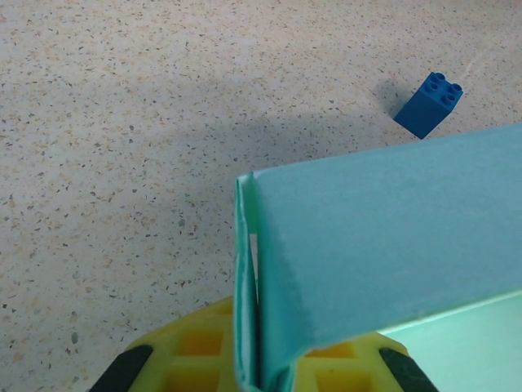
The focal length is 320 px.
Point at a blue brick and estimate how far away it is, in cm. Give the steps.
Position in the image: (428, 104)
Opposite edges: (415, 93), (444, 117)
Size in pixels = √((444 - 415)² + (117 - 93)²) = 38 px
Actual size ≈ 3.1 cm
Depth = focal length × actual size / size in pixels = 320 × 3.1 / 38 = 26.1 cm
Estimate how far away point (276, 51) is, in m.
0.301
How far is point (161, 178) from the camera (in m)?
0.220
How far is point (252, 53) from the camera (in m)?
0.293
